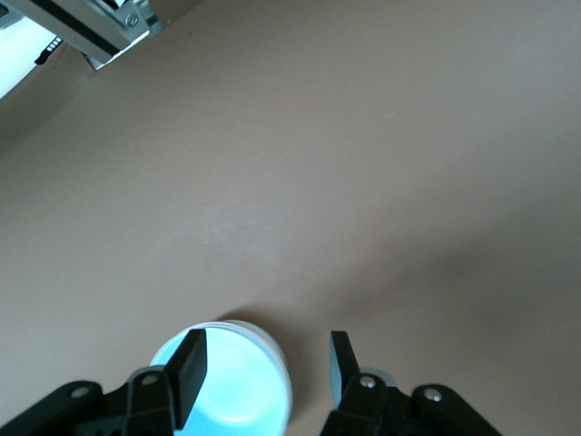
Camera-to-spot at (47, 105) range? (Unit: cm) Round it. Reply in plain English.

Roughly 36 centimeters.

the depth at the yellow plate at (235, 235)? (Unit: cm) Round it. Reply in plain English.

I don't see the yellow plate anywhere in the frame.

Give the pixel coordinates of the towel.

I can't tell, because I don't see any towel.

